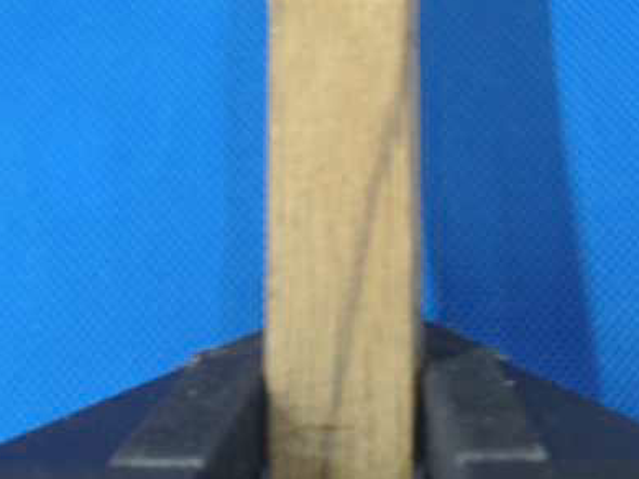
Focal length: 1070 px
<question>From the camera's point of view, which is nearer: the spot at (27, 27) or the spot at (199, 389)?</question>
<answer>The spot at (199, 389)</answer>
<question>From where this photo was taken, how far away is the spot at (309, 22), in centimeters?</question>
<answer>11.9 cm</answer>
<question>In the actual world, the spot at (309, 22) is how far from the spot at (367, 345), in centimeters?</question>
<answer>3.6 cm</answer>
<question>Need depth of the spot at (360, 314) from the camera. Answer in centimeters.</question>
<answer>11.6 cm</answer>
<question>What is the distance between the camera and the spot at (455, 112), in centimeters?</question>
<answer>16.6 cm</answer>
